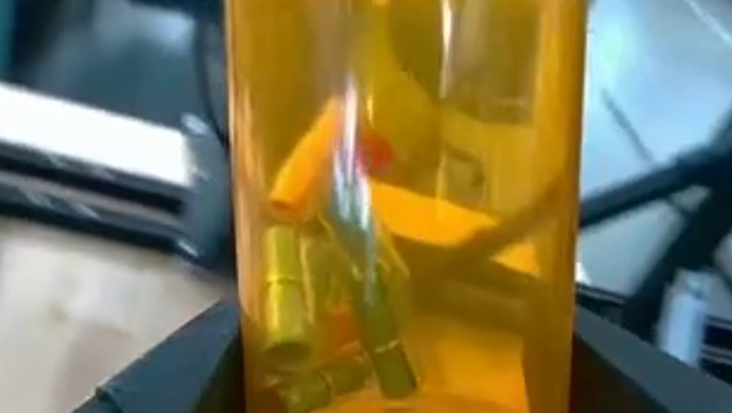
Which has the larger depth value, the surface at (x=1, y=51) or the surface at (x=246, y=139)? Return JSON.
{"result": "surface at (x=1, y=51)"}

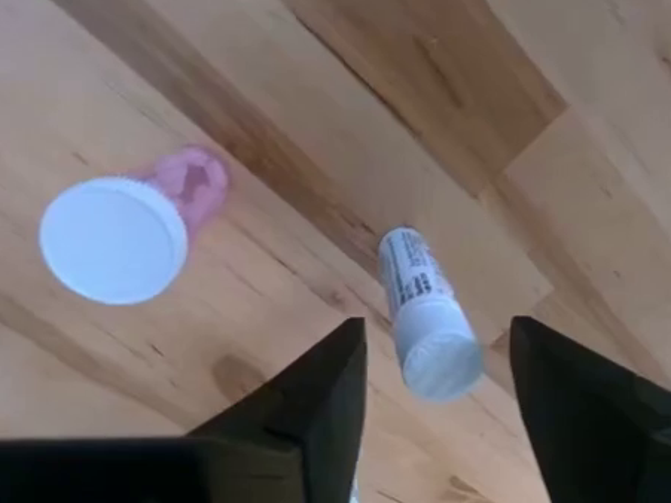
Which has the larger depth value, the surface at (x=226, y=264) or the surface at (x=418, y=365)? Return JSON.
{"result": "surface at (x=226, y=264)"}

